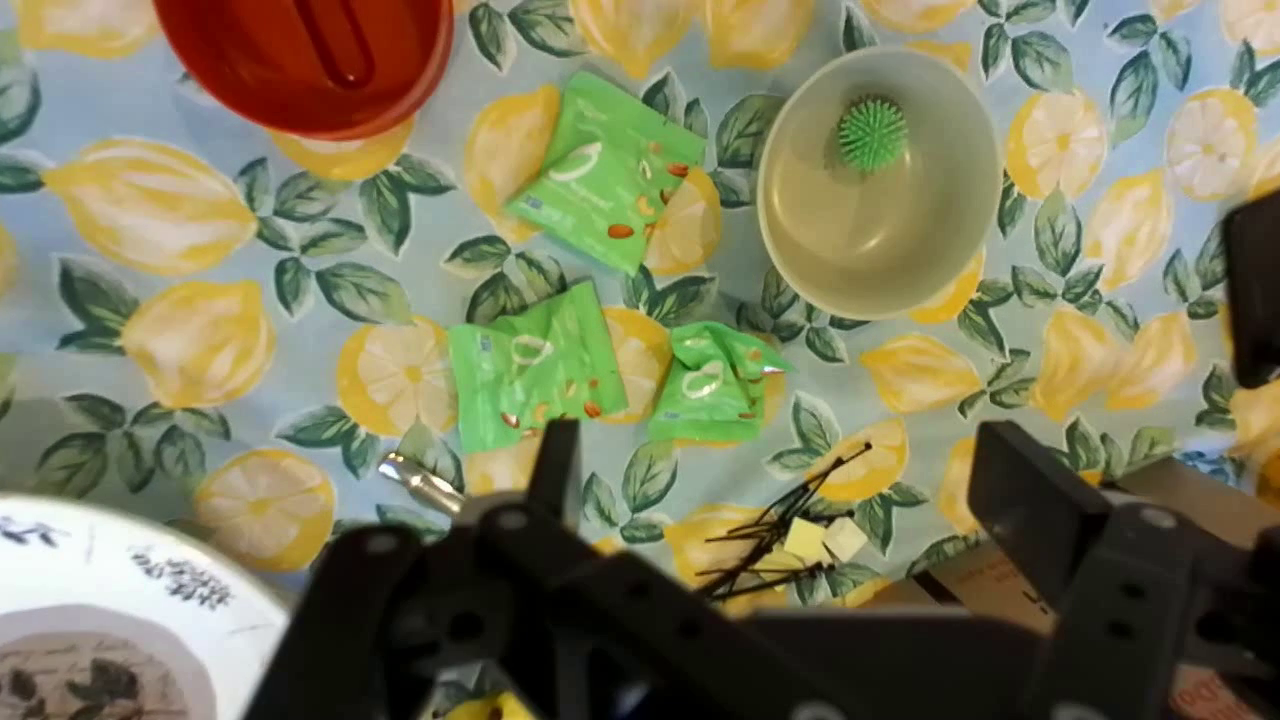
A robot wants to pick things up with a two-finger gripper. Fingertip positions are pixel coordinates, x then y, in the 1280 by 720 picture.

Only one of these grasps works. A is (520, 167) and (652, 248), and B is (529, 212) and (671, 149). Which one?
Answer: A

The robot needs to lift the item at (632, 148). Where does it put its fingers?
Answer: [[534, 135], [664, 223]]

